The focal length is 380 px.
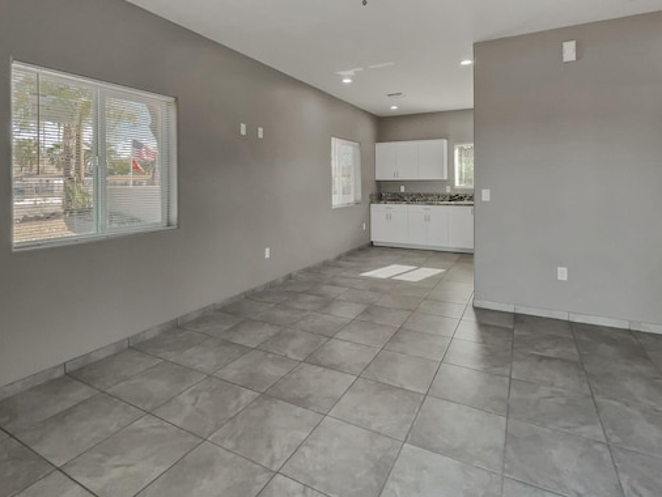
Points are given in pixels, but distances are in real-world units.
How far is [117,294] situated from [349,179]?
4864 mm

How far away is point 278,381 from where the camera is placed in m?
2.53

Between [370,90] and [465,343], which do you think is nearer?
[465,343]

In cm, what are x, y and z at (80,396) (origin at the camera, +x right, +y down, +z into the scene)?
(-154, 91, 241)

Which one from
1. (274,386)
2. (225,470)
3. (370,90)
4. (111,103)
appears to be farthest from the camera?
(370,90)

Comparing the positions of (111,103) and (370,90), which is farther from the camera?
(370,90)

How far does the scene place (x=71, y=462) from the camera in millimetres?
1841

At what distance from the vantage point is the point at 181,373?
8.76 ft

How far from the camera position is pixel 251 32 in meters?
3.39

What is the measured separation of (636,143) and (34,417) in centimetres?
471

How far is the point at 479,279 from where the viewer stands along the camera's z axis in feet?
12.7

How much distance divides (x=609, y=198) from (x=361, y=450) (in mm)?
3015

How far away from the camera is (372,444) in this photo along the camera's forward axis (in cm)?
191

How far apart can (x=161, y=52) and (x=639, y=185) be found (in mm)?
4210

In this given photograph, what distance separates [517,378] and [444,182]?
18.1 feet

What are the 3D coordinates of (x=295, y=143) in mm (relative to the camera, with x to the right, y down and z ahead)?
(-482, -1436, 5029)

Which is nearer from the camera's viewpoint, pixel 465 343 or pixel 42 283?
pixel 42 283

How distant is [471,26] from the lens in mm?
3250

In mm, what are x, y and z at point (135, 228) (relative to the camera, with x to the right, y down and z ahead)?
(-1652, -180, 3213)

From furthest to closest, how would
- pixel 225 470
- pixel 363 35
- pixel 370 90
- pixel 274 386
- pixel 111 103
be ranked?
pixel 370 90
pixel 363 35
pixel 111 103
pixel 274 386
pixel 225 470

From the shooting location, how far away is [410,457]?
182 cm

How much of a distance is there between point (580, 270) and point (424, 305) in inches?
58.1

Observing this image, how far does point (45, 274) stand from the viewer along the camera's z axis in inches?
100
